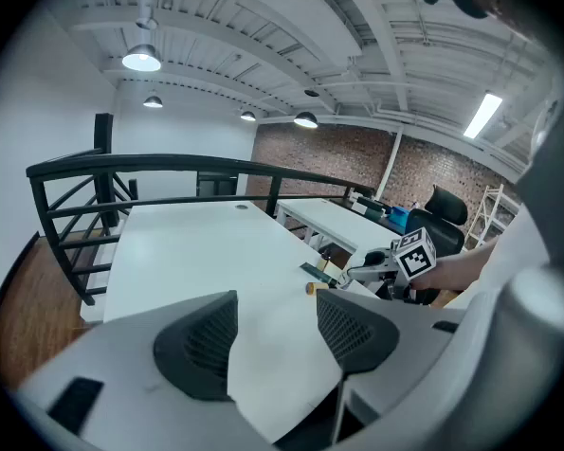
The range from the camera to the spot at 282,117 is 4.5 meters.
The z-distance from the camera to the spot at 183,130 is 3.7 meters.
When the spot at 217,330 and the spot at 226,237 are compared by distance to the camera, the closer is the spot at 217,330.
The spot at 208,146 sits 4.6 meters from the camera.
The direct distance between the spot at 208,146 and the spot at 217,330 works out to 6.1 meters.
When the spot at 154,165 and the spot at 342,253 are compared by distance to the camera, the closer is the spot at 154,165.
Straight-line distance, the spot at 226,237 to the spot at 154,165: 0.5 meters.
